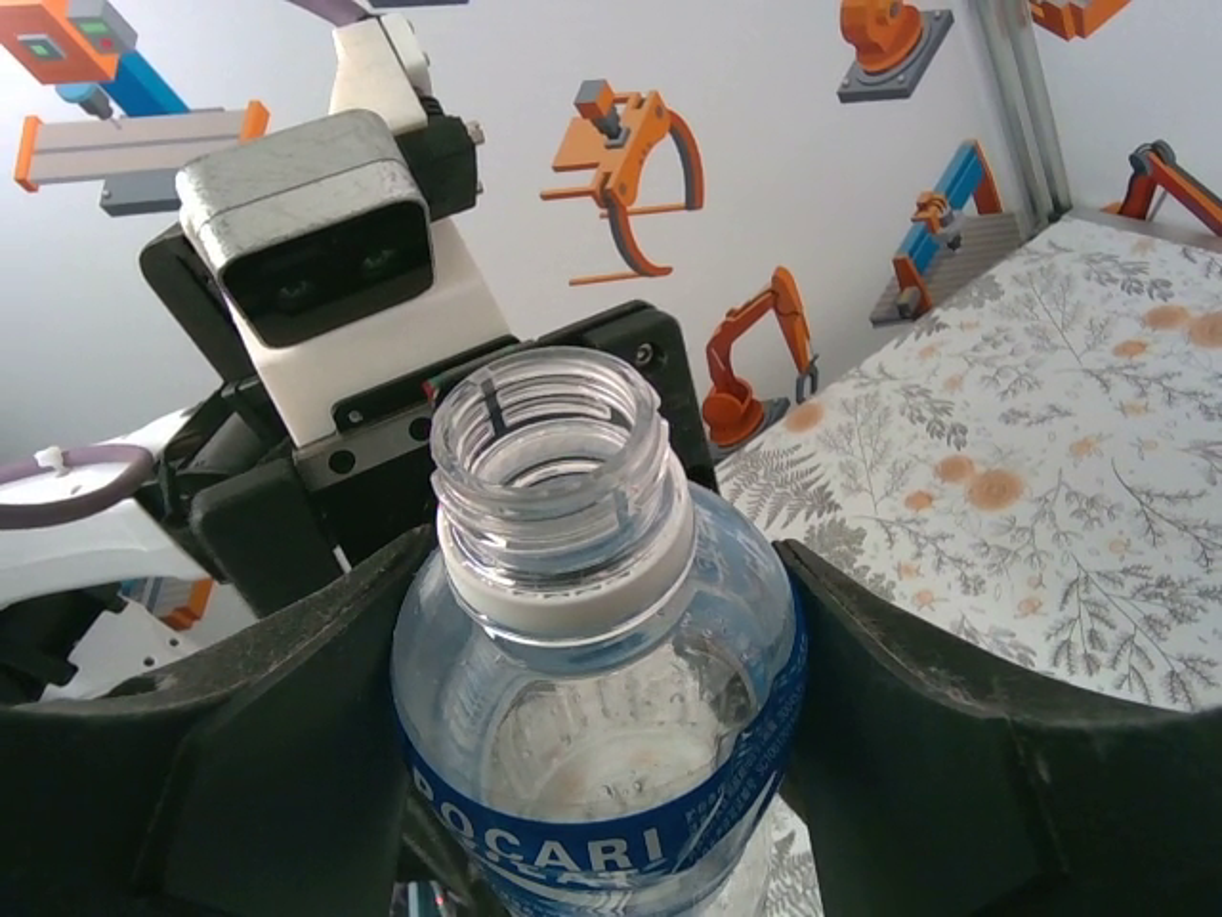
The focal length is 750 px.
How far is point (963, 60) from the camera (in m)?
0.716
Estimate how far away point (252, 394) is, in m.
0.241
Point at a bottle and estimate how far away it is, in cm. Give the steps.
Pixel: (600, 650)
Endpoints: (396, 632), (804, 632)
Span in pixels = 804 - 396 = 408 px
Actual span ≈ 5.1 cm
Depth = focal length * actual span / span in pixels = 750 * 5.1 / 408 = 9.4 cm
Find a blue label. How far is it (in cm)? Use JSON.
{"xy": [537, 860], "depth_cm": 9.7}
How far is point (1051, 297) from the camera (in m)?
0.679
